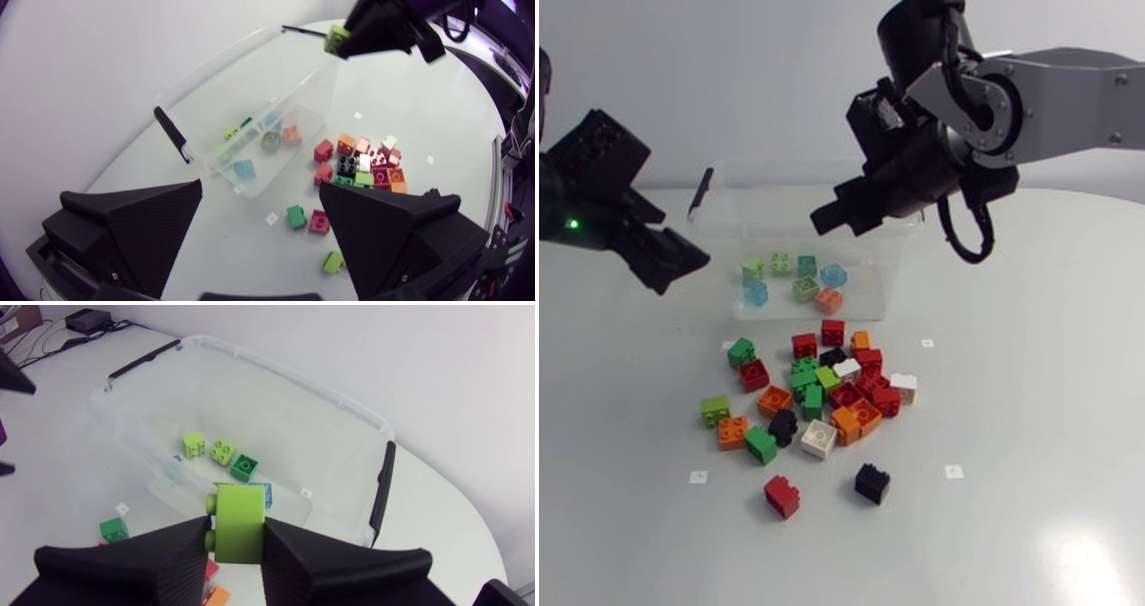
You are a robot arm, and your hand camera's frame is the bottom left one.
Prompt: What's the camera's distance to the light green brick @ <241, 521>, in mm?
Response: roughly 84 millimeters

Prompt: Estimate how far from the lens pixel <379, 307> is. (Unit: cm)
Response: roughly 36.5 centimeters

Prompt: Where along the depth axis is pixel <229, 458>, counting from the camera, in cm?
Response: roughly 36.5 centimeters

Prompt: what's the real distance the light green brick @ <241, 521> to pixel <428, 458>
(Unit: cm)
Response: roughly 59.7 centimeters

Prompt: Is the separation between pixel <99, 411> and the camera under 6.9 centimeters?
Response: no

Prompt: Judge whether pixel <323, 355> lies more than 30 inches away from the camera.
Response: no

